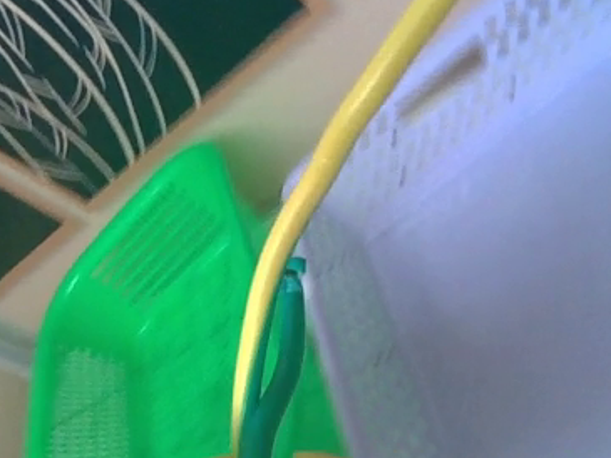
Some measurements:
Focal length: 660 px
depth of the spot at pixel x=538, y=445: 34.1 centimeters
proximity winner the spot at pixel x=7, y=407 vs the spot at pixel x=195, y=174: the spot at pixel x=195, y=174
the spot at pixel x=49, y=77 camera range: 54.8 centimeters
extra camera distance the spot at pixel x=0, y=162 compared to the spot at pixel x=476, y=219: 17.3 centimeters
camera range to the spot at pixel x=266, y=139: 60.7 centimeters
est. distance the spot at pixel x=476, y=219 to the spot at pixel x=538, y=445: 15.5 centimeters
